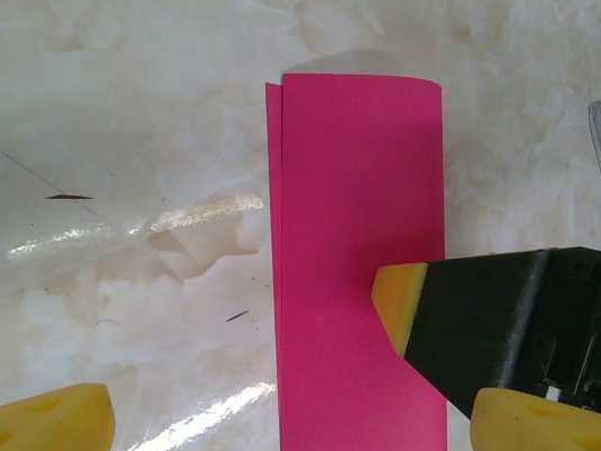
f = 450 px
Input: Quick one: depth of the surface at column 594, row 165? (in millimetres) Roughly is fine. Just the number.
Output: 414
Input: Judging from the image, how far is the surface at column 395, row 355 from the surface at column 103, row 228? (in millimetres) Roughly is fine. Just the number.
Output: 152
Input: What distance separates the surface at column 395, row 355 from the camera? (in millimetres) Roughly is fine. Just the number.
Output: 222
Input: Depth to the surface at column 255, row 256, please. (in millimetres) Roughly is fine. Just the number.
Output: 181
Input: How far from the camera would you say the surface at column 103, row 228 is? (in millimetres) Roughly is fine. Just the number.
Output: 144
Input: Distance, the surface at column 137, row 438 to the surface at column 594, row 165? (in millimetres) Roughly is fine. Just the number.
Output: 440
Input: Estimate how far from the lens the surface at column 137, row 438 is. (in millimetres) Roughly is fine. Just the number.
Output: 149
